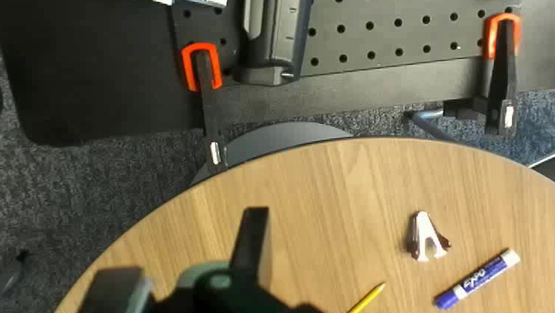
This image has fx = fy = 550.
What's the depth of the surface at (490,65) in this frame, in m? Close to 0.497m.
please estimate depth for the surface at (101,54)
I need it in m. About 0.474m.
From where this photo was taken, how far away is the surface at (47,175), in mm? Its depth is about 1372mm.
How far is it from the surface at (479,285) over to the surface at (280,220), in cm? Close to 28.8cm.
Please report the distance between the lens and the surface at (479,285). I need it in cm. The surface at (479,285) sits about 70.7cm away.
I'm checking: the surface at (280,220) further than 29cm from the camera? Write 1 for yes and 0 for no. 1
